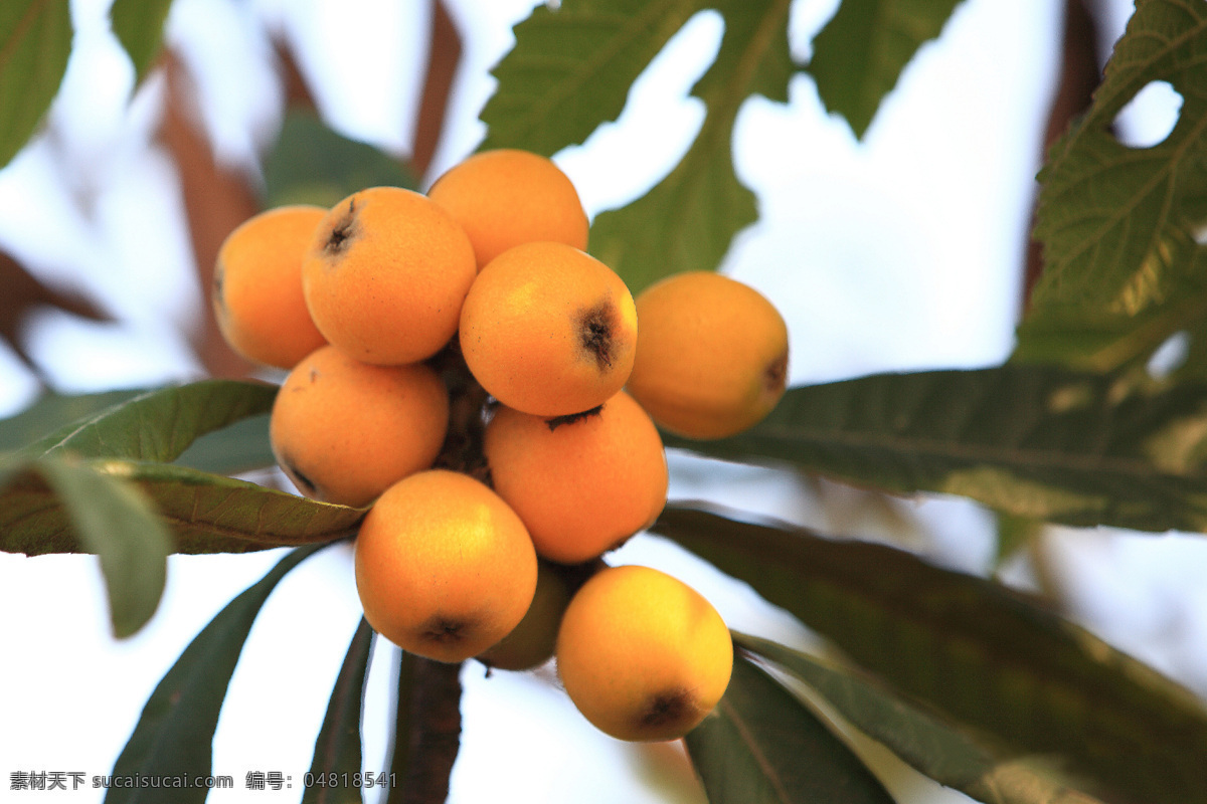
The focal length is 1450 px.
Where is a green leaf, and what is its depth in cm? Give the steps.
Position in the image: (159, 421)
Endpoints: (29, 452), (276, 392)
Size in pixels = √((276 - 29)² + (452 - 392)²) = 254 px
Actual size ≈ 5.1 cm
Distance from the camera = focal length · actual size / size in pixels = 1450 · 5.1 / 254 = 29.1 cm
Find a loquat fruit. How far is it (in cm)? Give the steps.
Position in the image: (445, 566)
Endpoints: (405, 478), (481, 652)
Size in pixels = √((481 - 405)² + (652 - 478)²) = 190 px
Actual size ≈ 3.5 cm
Distance from the camera = focal length · actual size / size in pixels = 1450 · 3.5 / 190 = 26.7 cm
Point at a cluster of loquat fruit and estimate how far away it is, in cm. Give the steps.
Position in the image: (523, 424)
Endpoints: (339, 203), (716, 699)
Size in pixels = √((716 - 339)² + (699 - 203)²) = 623 px
Actual size ≈ 12.3 cm
Distance from the camera = focal length · actual size / size in pixels = 1450 · 12.3 / 623 = 28.6 cm
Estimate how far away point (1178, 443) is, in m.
0.34
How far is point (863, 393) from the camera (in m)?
0.36
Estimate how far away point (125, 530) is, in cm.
20.1
